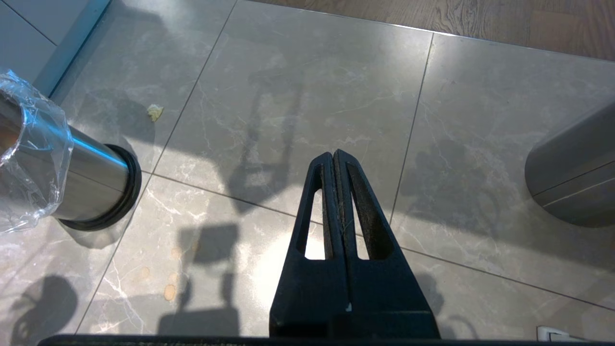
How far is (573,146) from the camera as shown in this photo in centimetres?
56.9

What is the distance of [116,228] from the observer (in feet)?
2.411

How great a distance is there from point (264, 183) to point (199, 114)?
0.880 feet

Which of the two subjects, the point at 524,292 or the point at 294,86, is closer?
the point at 524,292

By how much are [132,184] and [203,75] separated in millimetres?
345

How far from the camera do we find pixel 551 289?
0.614 meters

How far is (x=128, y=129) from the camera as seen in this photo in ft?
2.675

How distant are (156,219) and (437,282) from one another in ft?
2.136

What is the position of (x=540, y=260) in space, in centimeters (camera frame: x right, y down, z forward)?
(47.8, 17.9, 63.2)

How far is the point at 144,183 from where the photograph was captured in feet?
2.511

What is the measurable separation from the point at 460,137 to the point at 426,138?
7.9 cm

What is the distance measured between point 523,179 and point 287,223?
0.543 m

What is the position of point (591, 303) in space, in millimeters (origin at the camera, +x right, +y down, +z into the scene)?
(552, 254, 600)

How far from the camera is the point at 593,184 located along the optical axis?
540mm

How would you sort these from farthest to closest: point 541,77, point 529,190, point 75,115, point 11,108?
point 75,115 > point 541,77 > point 529,190 > point 11,108

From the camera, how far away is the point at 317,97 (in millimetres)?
802

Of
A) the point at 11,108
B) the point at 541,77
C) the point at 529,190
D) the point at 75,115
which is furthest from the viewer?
the point at 75,115

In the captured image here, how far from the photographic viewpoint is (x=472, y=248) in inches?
25.65

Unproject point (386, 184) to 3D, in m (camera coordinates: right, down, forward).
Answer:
(0.176, 0.023, 0.712)

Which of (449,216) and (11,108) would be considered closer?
(11,108)

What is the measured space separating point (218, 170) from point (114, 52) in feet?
1.686

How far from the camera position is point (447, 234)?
0.664 meters

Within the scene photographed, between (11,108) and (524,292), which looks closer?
(11,108)
